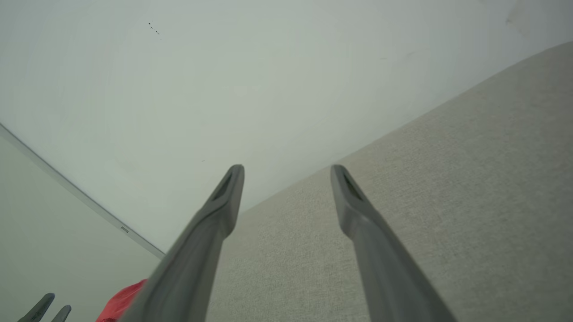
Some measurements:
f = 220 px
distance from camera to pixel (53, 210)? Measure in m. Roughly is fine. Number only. 0.80
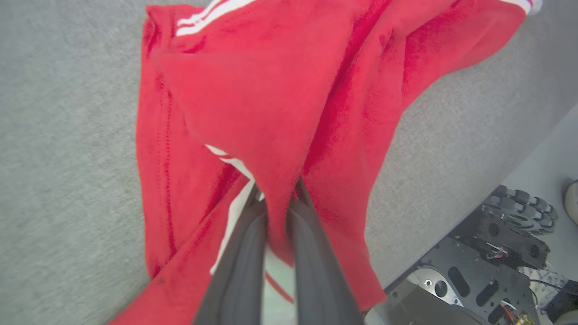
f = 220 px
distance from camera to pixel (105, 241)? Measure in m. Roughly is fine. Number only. 0.12
